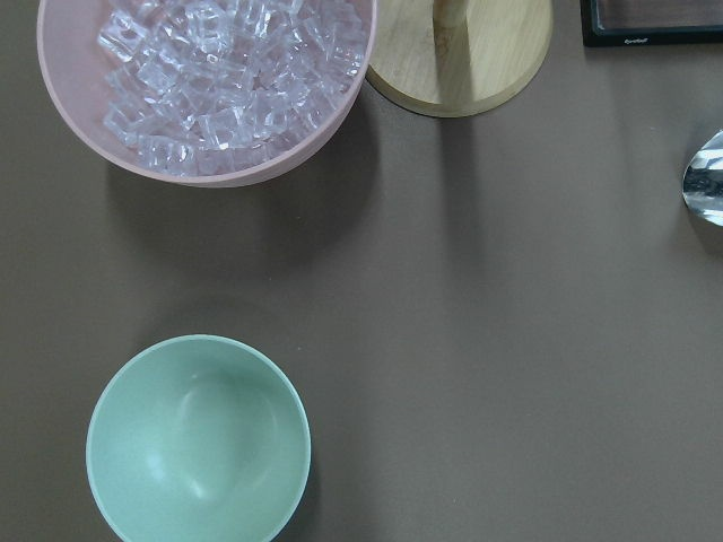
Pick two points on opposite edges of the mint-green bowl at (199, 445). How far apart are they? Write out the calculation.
True size ≈ 13.5 cm
Edges: (87, 438), (310, 438)
Apparent size = 310 − 87 = 223 px
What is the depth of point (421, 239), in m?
0.377
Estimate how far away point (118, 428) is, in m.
0.332
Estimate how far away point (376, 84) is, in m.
0.388
